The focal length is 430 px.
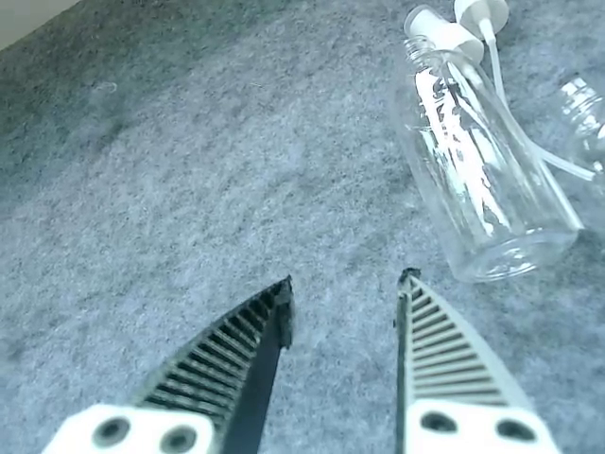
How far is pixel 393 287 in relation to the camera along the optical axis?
0.572ft

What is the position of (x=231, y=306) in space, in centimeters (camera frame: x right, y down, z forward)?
(-3.3, 3.6, 19.3)

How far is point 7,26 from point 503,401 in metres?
0.461

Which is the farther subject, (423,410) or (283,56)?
(283,56)

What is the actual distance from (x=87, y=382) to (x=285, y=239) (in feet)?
0.371

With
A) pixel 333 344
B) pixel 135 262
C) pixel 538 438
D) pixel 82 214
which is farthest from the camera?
pixel 82 214

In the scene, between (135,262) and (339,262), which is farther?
(135,262)

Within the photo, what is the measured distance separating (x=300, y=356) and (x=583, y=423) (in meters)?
0.100

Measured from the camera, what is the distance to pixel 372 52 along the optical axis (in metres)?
0.234

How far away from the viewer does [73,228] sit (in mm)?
247

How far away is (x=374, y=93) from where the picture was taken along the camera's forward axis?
22.1cm

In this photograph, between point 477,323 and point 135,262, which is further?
point 135,262

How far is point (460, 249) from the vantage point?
15.4 centimetres

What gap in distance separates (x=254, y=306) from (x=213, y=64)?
20.2 cm

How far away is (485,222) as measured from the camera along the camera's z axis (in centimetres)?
14.7

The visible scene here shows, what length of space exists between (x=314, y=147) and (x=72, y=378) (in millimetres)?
161

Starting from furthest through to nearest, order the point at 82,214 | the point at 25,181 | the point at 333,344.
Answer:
the point at 25,181
the point at 82,214
the point at 333,344

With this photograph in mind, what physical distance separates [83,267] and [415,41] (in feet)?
0.677

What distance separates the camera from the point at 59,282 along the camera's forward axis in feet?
0.759

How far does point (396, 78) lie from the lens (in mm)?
201

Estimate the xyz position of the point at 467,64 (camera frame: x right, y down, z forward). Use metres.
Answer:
(0.070, -0.069, 0.184)

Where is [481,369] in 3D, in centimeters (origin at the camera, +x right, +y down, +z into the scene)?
(3.5, 2.8, 8.5)

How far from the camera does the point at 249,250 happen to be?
20.3 centimetres
